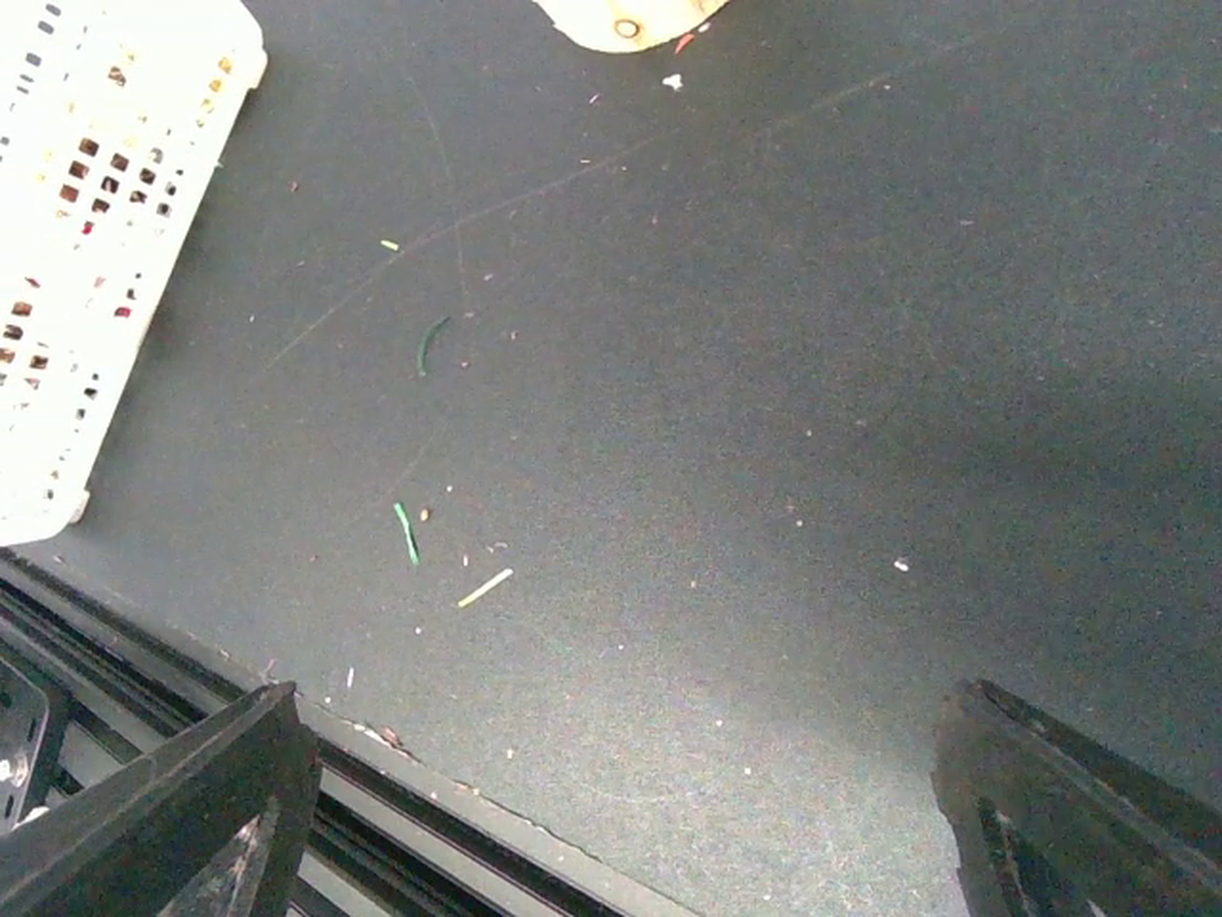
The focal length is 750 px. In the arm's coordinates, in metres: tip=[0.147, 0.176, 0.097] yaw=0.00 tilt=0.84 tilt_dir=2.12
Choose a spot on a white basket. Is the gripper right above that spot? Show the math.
White basket: at (121, 90)
Where the gripper would land: (825, 684)
Error right in the image ≈ -0.262 m
Error up in the image ≈ 0.234 m
Image right, in the arm's axes = (cos(yaw), sin(yaw)) = (cos(0.00), sin(0.00)) = (1.000, 0.000)
Image up, in the arm's axes = (-sin(yaw), cos(yaw)) = (0.000, 1.000)
Move = error right × image right + error up × image up = -0.262 × (1.000, 0.000) + 0.234 × (0.000, 1.000) = (-0.262, 0.234) m
New position = tip + move = (0.147, 0.176) + (-0.262, 0.234) = (-0.115, 0.410) m
Distance to move = √((-0.262)² + 0.234²) = 0.351 m
Lined up (within 0.02 m)? 0.351 ≥ 0.02, so no
